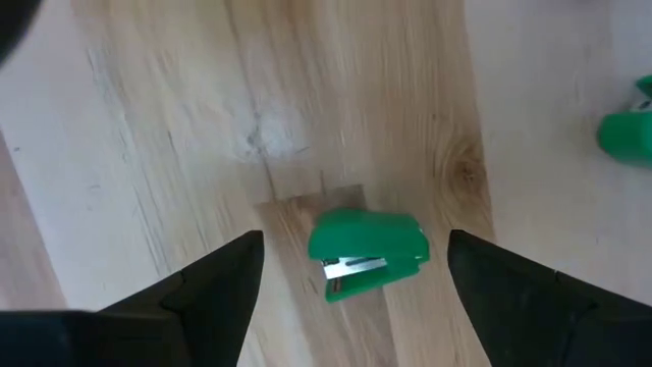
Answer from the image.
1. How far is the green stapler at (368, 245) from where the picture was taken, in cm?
10.5
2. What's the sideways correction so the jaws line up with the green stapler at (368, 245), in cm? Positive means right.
+0.3
